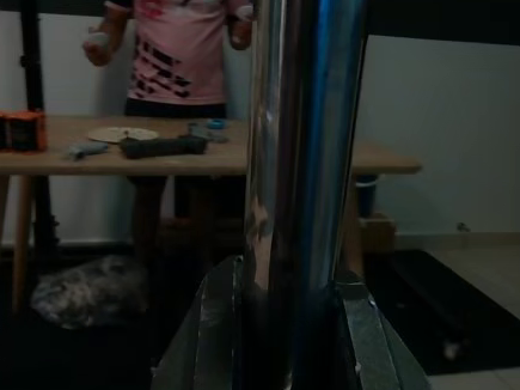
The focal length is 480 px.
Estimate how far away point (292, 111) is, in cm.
7.1
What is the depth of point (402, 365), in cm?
7.2
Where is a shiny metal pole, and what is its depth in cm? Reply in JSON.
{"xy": [311, 2], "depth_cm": 6.7}
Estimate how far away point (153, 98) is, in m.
1.425
